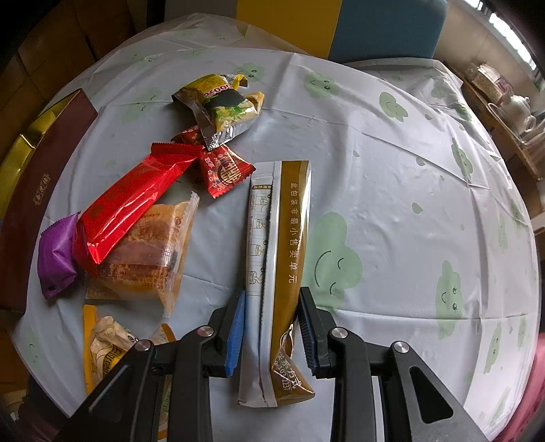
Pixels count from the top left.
The spot at pixel 254,275 and the spot at pixel 220,330: distance?
A. 57 millimeters
B. 39 millimeters
B.
Which has the larger distance to the camera, the spot at pixel 181,211 or the spot at pixel 430,192?
A. the spot at pixel 430,192
B. the spot at pixel 181,211
A.
Is the spot at pixel 194,119 farther from the camera than the spot at pixel 313,407?
A. No
B. Yes
B.
Depth of the spot at pixel 220,330 from the viewer?
A. 80 millimeters
B. 149 millimeters
A.
does the spot at pixel 254,275 sit further than 60 millimeters away from the lens
A. Yes
B. No
A.
What distance separates the spot at pixel 430,192 from the spot at pixel 313,407?
A. 431 millimeters
B. 210 millimeters
B.
